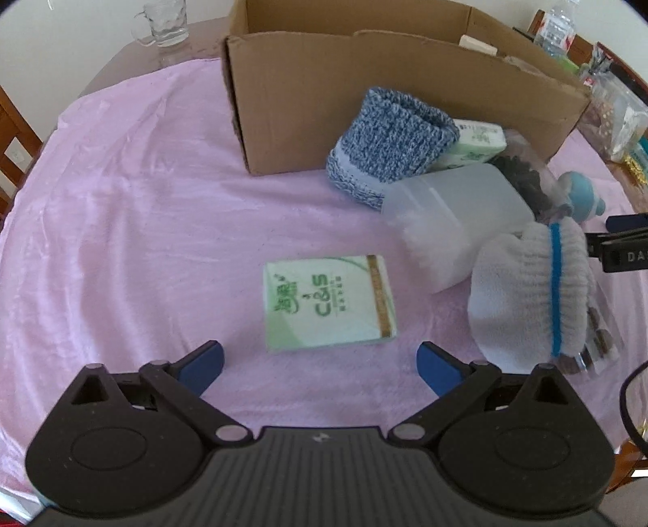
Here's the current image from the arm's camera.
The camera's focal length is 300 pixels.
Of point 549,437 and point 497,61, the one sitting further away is point 497,61.
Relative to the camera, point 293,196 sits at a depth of 7.9 in.
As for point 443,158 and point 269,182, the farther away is point 269,182.
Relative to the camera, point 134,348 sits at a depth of 5.8 in.
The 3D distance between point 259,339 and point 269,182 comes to 4.4 in.
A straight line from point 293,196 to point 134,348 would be 5.5 in long.
